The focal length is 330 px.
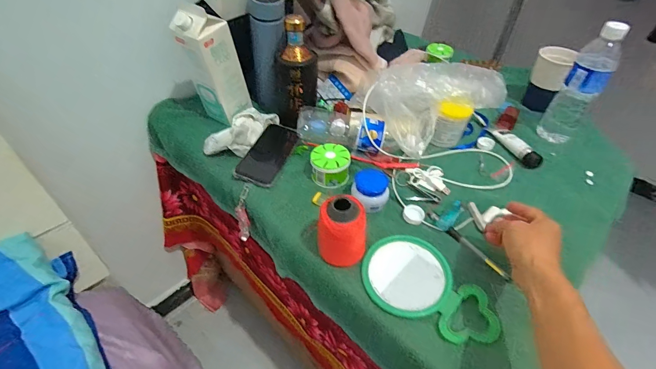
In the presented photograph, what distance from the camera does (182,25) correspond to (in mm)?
531

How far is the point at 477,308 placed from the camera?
420mm

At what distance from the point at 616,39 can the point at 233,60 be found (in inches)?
26.01

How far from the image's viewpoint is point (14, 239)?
0.586m

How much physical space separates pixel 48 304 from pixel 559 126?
3.267 feet

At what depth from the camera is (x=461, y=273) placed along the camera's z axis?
18.44 inches

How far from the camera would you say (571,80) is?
0.605m

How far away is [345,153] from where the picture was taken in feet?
1.887

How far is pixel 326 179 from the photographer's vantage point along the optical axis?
1.848ft

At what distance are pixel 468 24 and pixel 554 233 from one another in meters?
1.266

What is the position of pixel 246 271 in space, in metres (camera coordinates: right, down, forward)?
(-0.211, 0.224, 0.849)

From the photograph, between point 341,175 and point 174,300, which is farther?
point 174,300

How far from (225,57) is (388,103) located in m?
0.308

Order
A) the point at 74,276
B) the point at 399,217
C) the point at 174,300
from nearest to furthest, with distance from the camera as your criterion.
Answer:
1. the point at 399,217
2. the point at 74,276
3. the point at 174,300

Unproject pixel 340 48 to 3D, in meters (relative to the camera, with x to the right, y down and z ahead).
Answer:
(0.029, -0.310, 0.750)

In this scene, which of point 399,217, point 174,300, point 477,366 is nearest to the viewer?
point 477,366

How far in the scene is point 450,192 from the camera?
56.5 centimetres

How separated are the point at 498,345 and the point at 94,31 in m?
0.786

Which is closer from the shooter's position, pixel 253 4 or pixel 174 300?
pixel 253 4

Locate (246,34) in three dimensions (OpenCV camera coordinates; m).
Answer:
(-0.157, -0.290, 0.640)

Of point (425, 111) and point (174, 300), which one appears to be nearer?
point (425, 111)

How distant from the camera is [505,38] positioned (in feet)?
4.382

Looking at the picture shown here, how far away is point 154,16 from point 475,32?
1.223 metres
